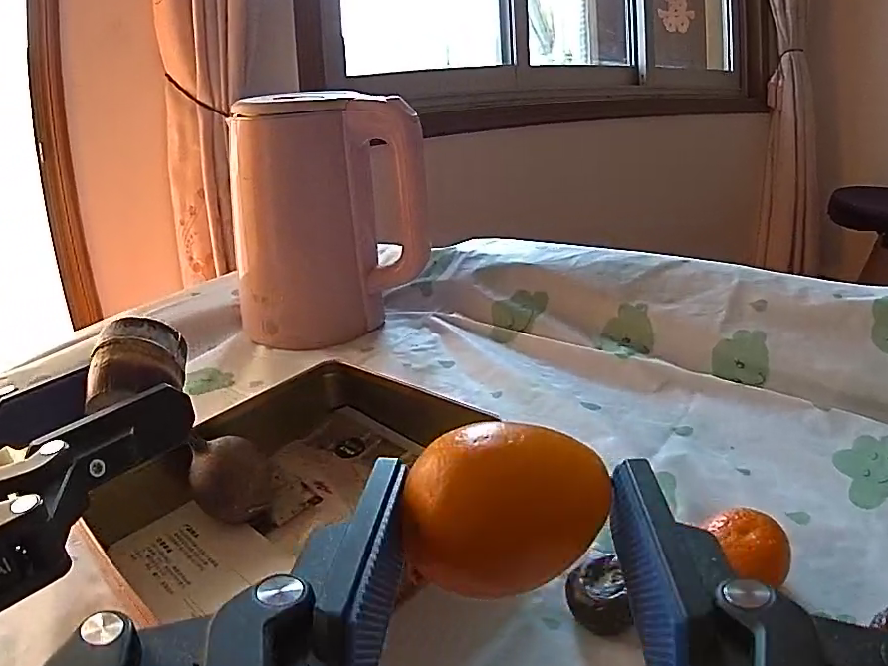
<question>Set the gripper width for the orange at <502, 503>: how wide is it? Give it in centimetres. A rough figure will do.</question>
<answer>4</answer>
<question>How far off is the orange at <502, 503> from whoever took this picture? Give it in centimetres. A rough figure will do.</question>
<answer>10</answer>
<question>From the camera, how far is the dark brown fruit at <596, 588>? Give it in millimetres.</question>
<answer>234</answer>
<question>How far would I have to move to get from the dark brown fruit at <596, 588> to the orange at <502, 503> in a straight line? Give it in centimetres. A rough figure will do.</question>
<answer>16</answer>
